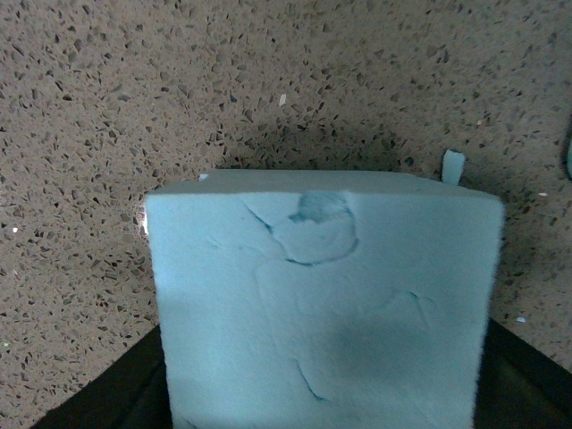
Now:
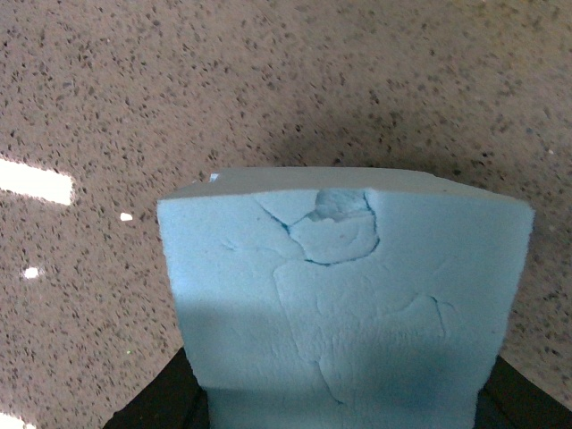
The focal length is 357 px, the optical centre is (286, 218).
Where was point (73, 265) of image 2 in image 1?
out of view
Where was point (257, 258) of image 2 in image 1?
moved
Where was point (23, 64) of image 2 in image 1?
out of view
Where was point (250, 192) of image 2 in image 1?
moved
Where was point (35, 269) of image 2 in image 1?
out of view
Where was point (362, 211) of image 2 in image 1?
moved
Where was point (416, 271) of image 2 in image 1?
moved
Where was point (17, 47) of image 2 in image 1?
out of view
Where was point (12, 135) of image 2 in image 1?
out of view
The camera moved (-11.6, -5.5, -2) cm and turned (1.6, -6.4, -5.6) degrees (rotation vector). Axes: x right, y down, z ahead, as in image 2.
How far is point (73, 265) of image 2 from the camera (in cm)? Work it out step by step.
Match in image 1: out of view, so can't triangulate
Depth ≈ 15.8 cm
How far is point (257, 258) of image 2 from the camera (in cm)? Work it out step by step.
Match in image 1: it moved, so can't triangulate
Depth ≈ 6.0 cm
